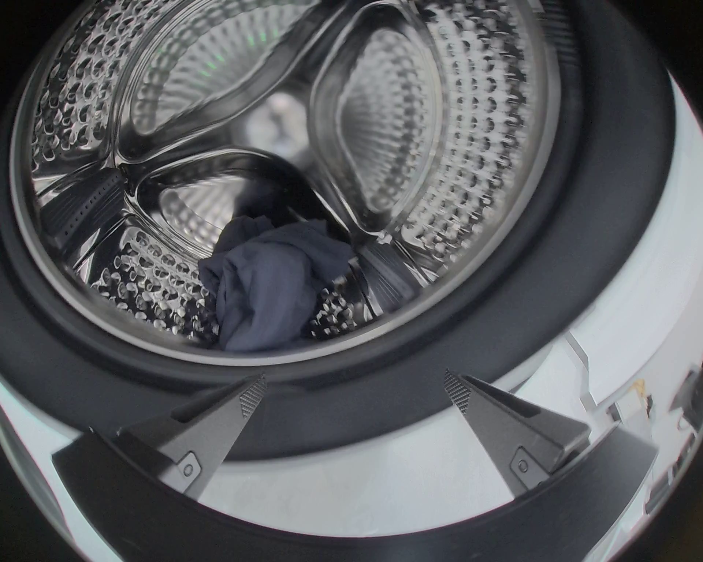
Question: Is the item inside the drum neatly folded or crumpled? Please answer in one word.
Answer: Crumpled

Question: In this picture, how far from the camera is the crumpled dark blue cloth garment at (263, 287)?
Answer: Roughly 5.1 inches.

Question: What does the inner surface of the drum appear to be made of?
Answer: It appears to be made of shiny, perforated metal.

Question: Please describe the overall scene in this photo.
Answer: The photo looks into the open drum of a white front-loading machine with a dark rim around its opening. A bunched-up dark blue piece of fabric lies at the bottom of the shiny drum. Two dark gripper fingers extend into view from the lower edge.

Question: Are the camera and the point at (319, 228) more than 4.7 inches apart? Return a boolean.
Answer: True

